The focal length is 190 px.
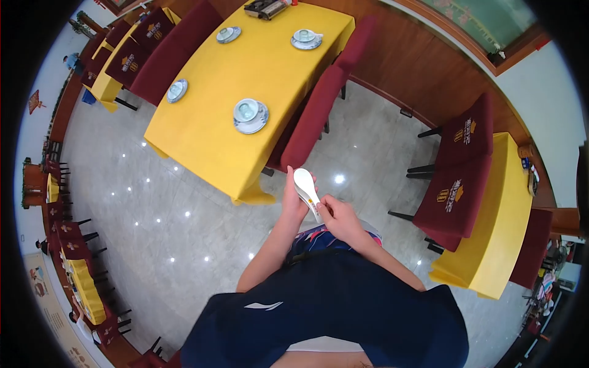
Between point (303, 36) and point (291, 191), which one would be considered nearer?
point (291, 191)

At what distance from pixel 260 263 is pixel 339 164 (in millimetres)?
1278

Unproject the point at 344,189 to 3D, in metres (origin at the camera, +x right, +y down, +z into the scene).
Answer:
(0.338, 0.013, 1.556)

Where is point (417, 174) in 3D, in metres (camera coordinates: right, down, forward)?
(1.036, -0.128, 1.507)

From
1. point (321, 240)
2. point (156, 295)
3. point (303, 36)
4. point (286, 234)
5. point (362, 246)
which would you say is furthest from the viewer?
point (156, 295)

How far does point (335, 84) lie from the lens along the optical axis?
1.946 feet

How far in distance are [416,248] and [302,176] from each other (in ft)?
5.202

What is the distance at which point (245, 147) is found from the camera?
80.0cm

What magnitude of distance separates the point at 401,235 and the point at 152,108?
305.3 cm

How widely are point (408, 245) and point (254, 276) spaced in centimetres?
156.0

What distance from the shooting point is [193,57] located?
0.815m

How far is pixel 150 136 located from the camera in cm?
82.8

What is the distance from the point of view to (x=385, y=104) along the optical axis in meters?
1.497

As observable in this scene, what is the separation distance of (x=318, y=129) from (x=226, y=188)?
49.0 cm

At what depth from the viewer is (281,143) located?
99.5 cm

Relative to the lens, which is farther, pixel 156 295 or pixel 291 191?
pixel 156 295

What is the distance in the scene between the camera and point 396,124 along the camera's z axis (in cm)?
150.2

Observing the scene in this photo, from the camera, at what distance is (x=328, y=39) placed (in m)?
0.792

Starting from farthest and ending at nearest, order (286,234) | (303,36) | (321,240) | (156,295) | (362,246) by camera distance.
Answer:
(156,295)
(303,36)
(321,240)
(286,234)
(362,246)

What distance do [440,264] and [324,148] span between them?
135.4 centimetres

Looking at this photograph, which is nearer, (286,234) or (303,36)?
(286,234)

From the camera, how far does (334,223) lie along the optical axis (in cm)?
40.2

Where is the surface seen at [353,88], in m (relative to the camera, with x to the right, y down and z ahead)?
(0.454, -0.936, 1.541)
